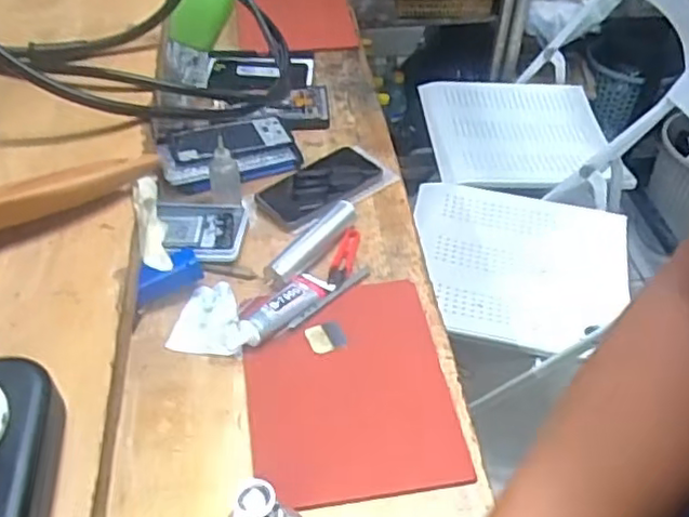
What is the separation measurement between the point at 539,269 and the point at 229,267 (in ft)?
2.064

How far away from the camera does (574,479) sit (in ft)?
1.165

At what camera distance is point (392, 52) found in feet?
5.951

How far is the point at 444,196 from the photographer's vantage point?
131.9 cm

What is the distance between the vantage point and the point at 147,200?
0.292 metres

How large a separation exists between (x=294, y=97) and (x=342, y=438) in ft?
1.736

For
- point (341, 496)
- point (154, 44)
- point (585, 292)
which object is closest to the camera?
point (154, 44)

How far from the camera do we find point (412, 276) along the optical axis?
0.807 m

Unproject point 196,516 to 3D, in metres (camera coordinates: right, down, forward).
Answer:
(-0.129, 0.224, 0.604)

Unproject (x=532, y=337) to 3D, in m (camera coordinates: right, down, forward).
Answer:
(0.297, 0.125, 1.095)

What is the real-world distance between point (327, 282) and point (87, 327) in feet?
1.749

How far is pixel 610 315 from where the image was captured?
3.616ft

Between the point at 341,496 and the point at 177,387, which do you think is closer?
the point at 341,496

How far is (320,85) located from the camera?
3.442ft

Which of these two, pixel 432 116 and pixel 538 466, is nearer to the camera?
pixel 538 466

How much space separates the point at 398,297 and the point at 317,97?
1.240 feet

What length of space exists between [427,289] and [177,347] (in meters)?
0.286

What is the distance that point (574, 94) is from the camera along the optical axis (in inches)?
60.80

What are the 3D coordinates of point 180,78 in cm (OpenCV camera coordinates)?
(-22.2, -24.3, 93.9)

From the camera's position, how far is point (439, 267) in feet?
3.949

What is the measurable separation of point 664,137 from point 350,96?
99.8cm

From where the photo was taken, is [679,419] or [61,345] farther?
[679,419]

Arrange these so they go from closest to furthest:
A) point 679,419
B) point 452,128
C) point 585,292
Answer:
1. point 679,419
2. point 585,292
3. point 452,128
